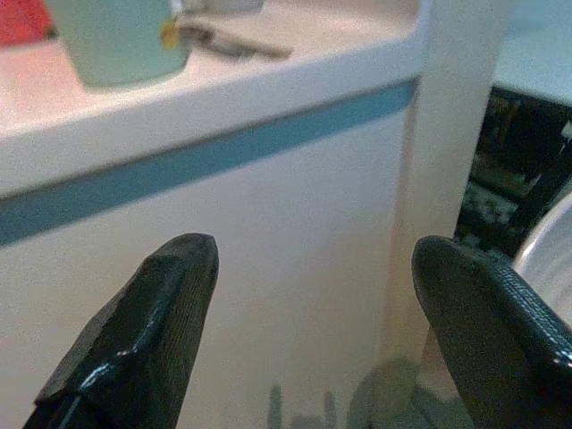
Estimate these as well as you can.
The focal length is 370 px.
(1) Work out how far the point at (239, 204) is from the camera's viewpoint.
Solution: 0.329m.
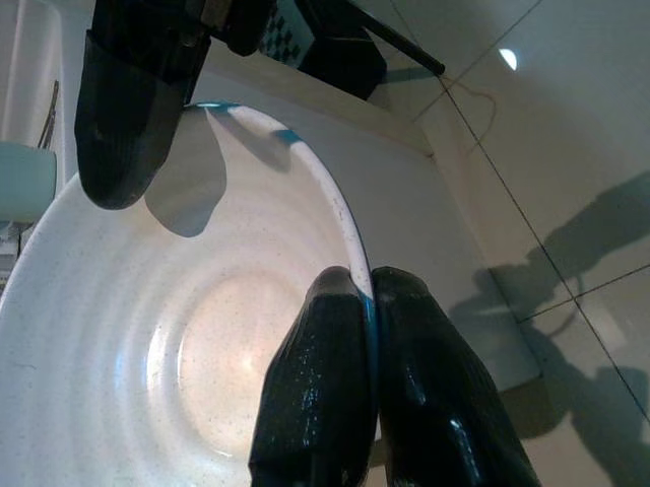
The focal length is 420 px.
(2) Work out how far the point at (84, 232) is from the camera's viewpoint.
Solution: 0.166m.
